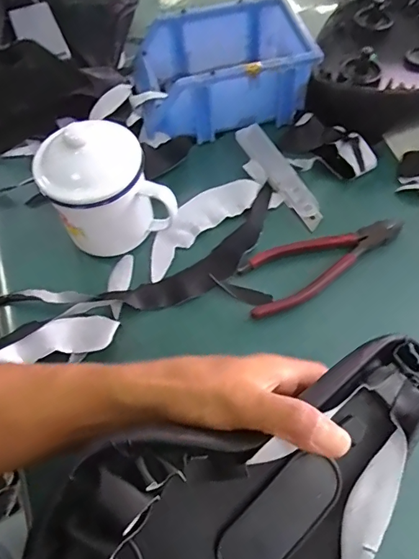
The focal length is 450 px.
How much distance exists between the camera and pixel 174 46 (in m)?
0.501

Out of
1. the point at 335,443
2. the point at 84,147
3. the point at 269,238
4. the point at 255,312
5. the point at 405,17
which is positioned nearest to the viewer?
the point at 335,443

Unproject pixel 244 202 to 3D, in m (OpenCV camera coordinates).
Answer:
(0.033, -0.073, 0.429)

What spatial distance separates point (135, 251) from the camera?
0.413 metres

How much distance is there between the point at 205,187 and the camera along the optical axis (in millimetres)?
450

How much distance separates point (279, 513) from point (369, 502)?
0.146ft

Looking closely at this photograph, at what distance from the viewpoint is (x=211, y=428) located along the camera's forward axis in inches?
9.26

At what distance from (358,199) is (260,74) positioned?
0.151m

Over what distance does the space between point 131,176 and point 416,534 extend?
327 millimetres

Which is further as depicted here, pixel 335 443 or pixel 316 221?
pixel 316 221

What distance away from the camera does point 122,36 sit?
522mm

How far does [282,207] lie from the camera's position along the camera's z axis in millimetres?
430

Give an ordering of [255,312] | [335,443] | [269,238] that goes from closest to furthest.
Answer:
[335,443] < [255,312] < [269,238]

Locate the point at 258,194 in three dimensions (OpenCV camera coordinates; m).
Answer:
(0.047, -0.081, 0.433)

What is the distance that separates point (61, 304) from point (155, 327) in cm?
8.2

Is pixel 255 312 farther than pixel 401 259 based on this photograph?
No

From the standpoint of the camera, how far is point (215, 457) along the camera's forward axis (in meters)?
0.225

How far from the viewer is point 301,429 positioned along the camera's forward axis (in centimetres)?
21.8

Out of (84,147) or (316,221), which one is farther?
(316,221)

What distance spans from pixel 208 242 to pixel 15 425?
220mm

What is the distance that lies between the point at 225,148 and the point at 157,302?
0.630 feet

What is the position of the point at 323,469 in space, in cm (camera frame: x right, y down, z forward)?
(6.0, 9.9, 23.7)

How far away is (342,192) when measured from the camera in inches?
17.30
